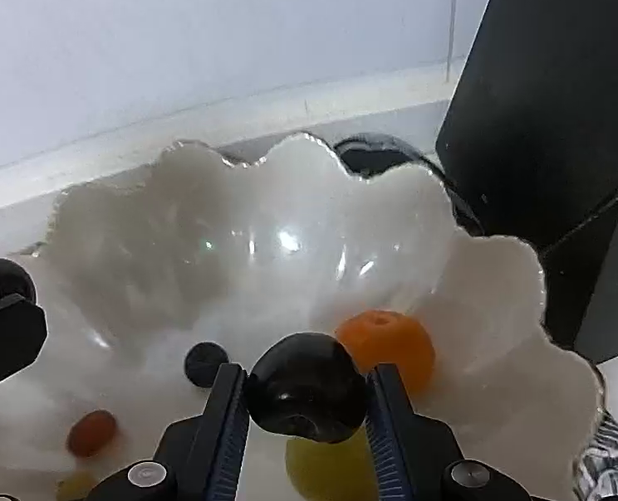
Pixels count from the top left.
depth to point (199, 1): 9.5 inches
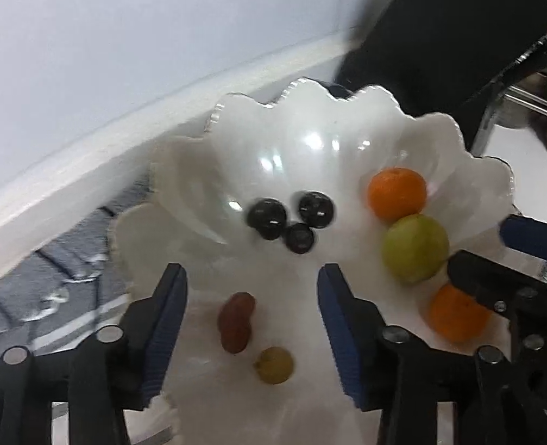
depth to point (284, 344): 8.0 inches
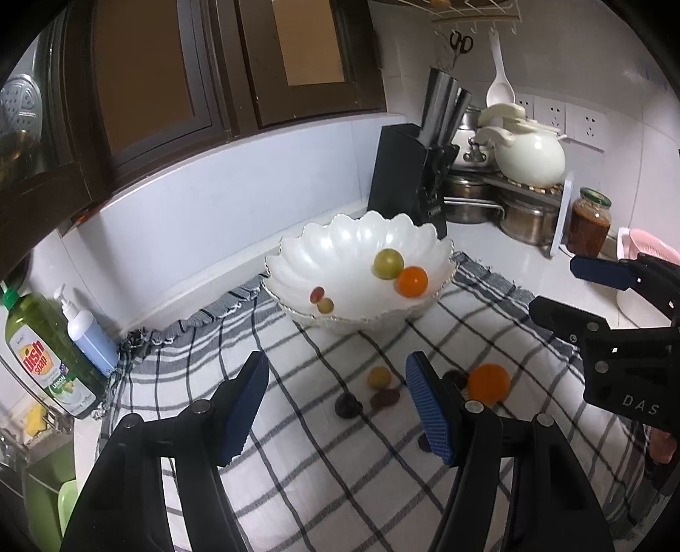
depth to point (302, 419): 10.1 inches
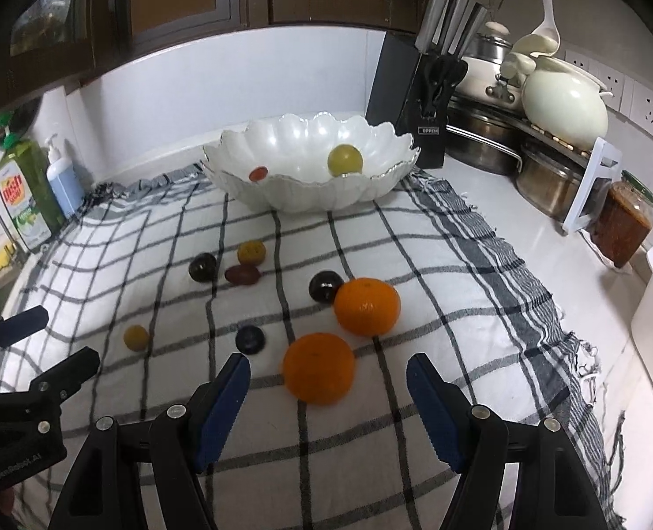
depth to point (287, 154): 16.7 inches
